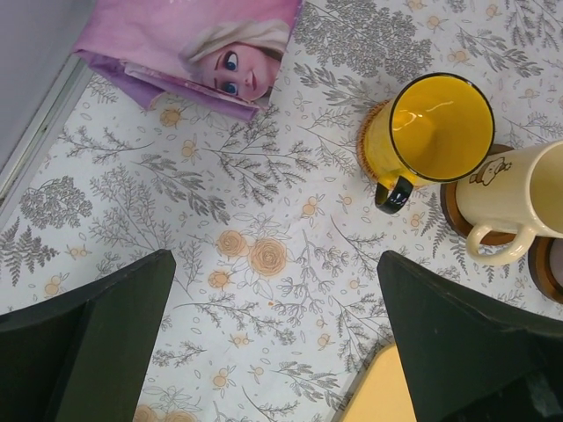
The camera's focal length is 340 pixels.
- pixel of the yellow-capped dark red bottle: no yellow-capped dark red bottle visible
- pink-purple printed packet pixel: (193,44)
